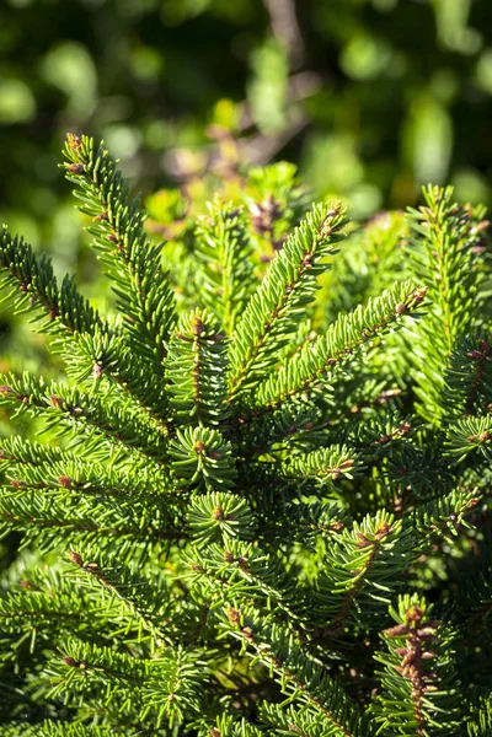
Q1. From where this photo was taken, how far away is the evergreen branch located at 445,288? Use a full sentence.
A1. The evergreen branch located at 445,288 lies at roughly 53.4 cm from the camera.

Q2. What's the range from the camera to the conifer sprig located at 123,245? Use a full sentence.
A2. The conifer sprig located at 123,245 lies at roughly 47.6 cm from the camera.

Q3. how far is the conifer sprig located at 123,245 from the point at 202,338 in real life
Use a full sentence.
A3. The point at 202,338 and the conifer sprig located at 123,245 are 5.9 cm apart.

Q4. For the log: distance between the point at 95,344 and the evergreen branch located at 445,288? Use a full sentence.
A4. The 3D distance between the point at 95,344 and the evergreen branch located at 445,288 comes to 16.7 cm.

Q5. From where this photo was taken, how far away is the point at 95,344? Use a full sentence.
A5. From the viewpoint of this photo, the point at 95,344 is 44.9 cm away.

